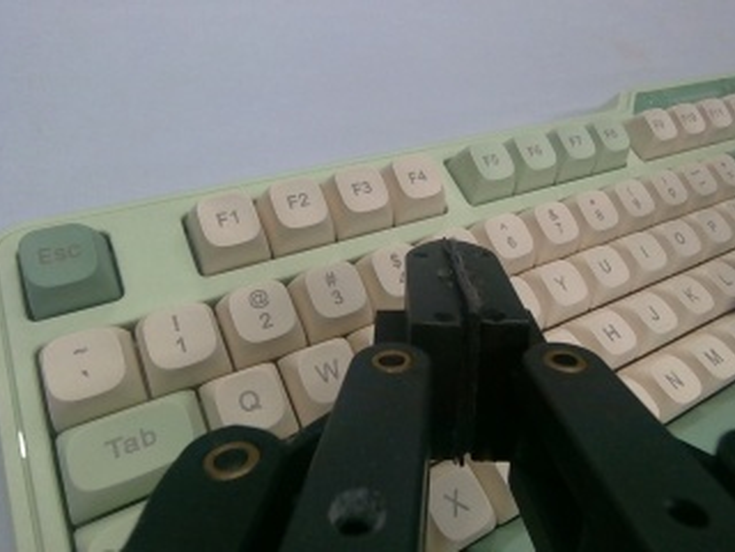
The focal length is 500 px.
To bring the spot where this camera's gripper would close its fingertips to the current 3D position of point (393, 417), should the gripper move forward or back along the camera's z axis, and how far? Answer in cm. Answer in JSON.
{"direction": "back", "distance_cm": 4.9}

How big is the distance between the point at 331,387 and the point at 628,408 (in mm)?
68

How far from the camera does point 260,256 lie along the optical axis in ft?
0.44

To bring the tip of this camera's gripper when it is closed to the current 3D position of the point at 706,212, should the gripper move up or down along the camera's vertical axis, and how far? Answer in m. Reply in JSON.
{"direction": "up", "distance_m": 0.025}

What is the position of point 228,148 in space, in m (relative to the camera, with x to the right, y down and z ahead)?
(-0.053, -0.049, 0.196)

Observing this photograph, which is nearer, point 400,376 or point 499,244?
point 400,376

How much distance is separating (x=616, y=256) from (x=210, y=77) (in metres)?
0.18

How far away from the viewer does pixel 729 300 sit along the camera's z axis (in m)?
0.16

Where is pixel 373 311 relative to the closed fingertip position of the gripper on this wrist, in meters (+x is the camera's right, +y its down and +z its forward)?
(-0.014, 0.007, 0.019)

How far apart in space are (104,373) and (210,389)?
0.83 inches

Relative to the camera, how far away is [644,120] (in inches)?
7.45

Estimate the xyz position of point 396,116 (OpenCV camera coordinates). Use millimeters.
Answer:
(13, -72, 226)

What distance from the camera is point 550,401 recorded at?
0.06 meters

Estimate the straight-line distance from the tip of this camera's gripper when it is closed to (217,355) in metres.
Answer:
0.05

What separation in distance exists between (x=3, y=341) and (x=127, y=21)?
173 mm

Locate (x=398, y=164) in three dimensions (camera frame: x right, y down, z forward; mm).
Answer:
(9, -33, 148)

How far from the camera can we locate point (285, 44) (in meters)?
0.24

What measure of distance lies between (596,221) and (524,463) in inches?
4.27

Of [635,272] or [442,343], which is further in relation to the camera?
[635,272]

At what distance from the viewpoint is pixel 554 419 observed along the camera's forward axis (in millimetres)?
61

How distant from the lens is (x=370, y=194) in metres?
0.14

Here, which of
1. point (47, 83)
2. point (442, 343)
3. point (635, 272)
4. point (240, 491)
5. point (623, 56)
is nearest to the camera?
point (240, 491)

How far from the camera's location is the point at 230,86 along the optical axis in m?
0.22

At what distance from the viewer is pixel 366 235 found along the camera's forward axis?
146 millimetres

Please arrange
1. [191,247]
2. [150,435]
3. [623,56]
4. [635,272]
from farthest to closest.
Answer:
[623,56]
[635,272]
[191,247]
[150,435]

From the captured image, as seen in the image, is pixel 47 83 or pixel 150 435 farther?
pixel 47 83
